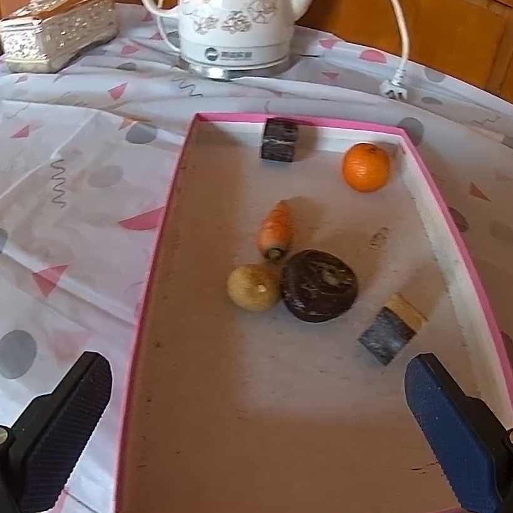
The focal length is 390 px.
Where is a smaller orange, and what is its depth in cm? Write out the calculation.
Position in the image: (366, 163)
Endpoints: (366, 142), (366, 192)
Size in the image = 192 - 142 = 50 px
True size ≈ 3.9 cm
Depth = focal length · true size / size in the image = 390 · 3.9 / 50 = 30.4 cm
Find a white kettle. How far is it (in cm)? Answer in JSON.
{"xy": [237, 10], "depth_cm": 38.4}
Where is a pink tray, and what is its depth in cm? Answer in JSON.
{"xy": [261, 421], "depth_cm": 17.6}
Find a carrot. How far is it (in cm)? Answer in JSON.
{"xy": [276, 231], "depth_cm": 23.8}
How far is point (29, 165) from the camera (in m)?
0.314
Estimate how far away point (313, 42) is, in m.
0.501
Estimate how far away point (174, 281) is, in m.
0.231
